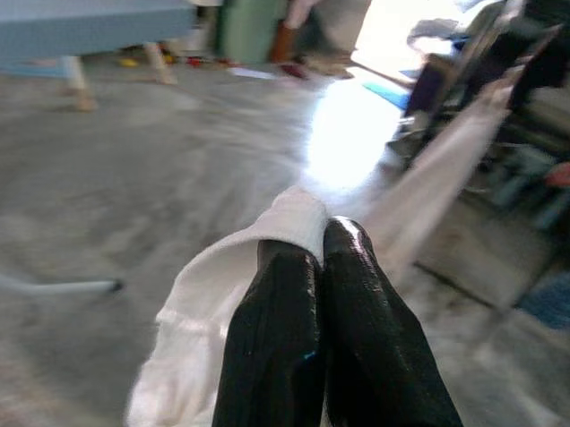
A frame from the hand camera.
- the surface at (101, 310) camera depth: 88.9 cm
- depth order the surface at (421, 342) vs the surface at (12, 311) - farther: the surface at (12, 311)
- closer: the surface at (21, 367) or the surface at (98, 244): the surface at (21, 367)
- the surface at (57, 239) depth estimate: 97.9 cm
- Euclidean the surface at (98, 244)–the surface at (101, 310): 20.1 cm
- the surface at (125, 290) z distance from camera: 93.6 cm
